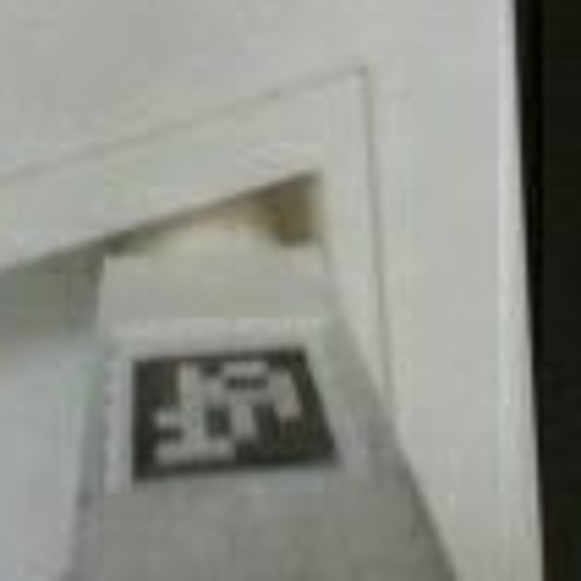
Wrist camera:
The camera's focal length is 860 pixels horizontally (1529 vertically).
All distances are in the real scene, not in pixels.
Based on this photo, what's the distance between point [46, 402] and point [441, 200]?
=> 7.0 centimetres
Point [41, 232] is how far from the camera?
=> 11.8 centimetres
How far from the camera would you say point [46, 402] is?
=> 14.8 centimetres
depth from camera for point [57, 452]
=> 15.0 centimetres
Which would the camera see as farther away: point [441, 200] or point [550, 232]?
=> Point [550, 232]
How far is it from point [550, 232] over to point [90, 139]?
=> 8.5 centimetres
